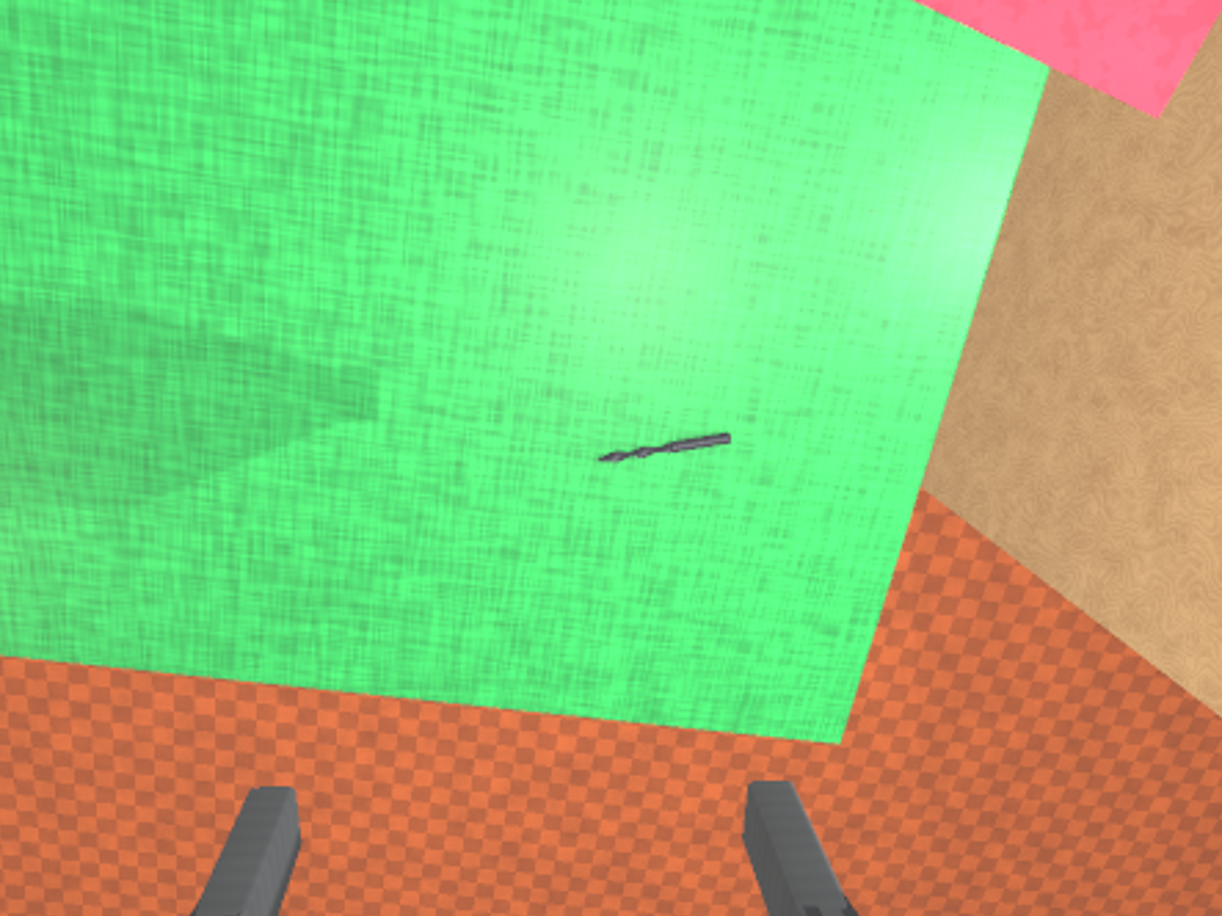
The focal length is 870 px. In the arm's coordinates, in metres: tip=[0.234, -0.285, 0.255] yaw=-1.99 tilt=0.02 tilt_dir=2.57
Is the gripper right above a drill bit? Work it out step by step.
Drill bit: at (671, 448)
Spot straight below the gripper: (522, 375)
Offset right in the picture: about 0.072 m
Offset up in the picture: about -0.035 m
Picture right, in the arm's axes = (cos(yaw), sin(yaw)) = (cos(-1.99), sin(-1.99)) = (-0.407, -0.913)
Picture up, in the arm's axes = (-sin(yaw), cos(yaw)) = (0.913, -0.407)
Move = offset right * picture right + offset up * picture up = 0.072 * (-0.407, -0.913) + (-0.035) * (0.913, -0.407) = (-0.061, -0.051) m
New position = tip + move = (0.234, -0.285) + (-0.061, -0.051) = (0.173, -0.336) m
Distance to move = sqrt((-0.061)^2 + (-0.051)^2) = 0.080 m
Lined up (within 0.02 m)? 0.080 >= 0.02, so no
